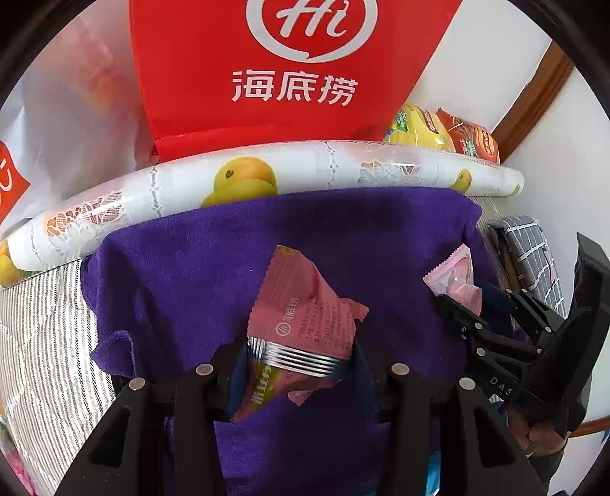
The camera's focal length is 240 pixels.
The range offset of the point at (411, 151) beyond the point at (175, 248) is 4.3 centimetres.
The z-distance from the camera to the point at (246, 439) is 11.9 centimetres.
The range from the camera to the point at (472, 134) is 29.0 centimetres.
Checking the point at (105, 250) against the point at (435, 256), the farther from the camera turns out to be the point at (435, 256).
The camera's distance to the point at (488, 171) comes out to 23.5 centimetres.
